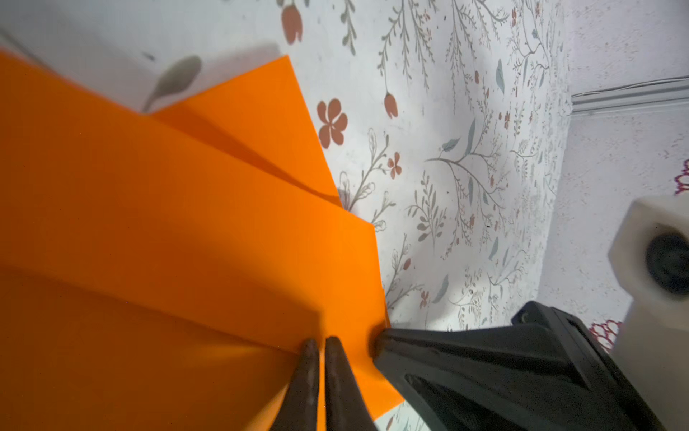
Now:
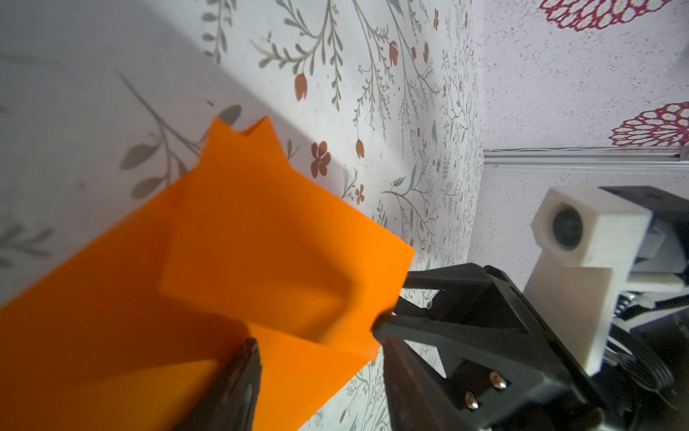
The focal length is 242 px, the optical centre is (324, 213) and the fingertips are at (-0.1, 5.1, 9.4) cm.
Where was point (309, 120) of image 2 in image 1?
[310, 71]
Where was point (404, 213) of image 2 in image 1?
[460, 185]
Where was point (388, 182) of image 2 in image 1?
[434, 147]
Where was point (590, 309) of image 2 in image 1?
out of view
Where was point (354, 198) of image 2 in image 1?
[386, 170]
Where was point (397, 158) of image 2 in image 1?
[447, 115]
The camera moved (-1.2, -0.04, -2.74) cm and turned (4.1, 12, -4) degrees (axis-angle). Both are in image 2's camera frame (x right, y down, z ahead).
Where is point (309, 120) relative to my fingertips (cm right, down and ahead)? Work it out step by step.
Same point in image 1: (310, 71)
Lens distortion: small
Corrected for the turn = (310, 71) rotated by (-4.1, -12, 4) degrees = (269, 87)
Parallax in x = 269 - 309 = -40 px
Pixels from centre = 269 - 324 = -55 px
Depth = (focal length * move right - pixels from centre * move ahead) / parallax = (242 * (-1.2) - (-55) * (-2.74)) / (-40) = (-290.4 - 150.7) / (-40) = -441.1 / (-40) = 11.0 cm
Right of the camera: about -0.7 cm
Down from the camera: about -4.0 cm
From the fingertips = (right, down, depth) - fingertips = (-0.7, -4.0, 11.0) - (-0.1, 5.1, 9.4) = (-0.6, -9.1, 1.6) cm
Between the fingers? no
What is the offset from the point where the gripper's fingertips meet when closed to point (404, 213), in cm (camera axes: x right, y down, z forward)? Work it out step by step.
Same point in image 1: (460, 185)
Lens distortion: small
Corrected for the turn = (460, 185) rotated by (-4.1, -12, 4) degrees = (400, 211)
Parallax in x = 400 - 404 = -4 px, too small to triangulate
Depth: about 22.5 cm
Right of the camera = (x - centre x) * depth / focal length = (404 - 324) * 22.5 / 242 = 7.4 cm
Down from the camera = (y - centre y) * depth / focal length = (213 - 213) * 22.5 / 242 = 0.0 cm
From the fingertips = (right, down, depth) - fingertips = (7.4, 0.0, 22.5) - (-0.1, 5.1, 9.4) = (7.5, -5.1, 13.1) cm
Between the fingers? no
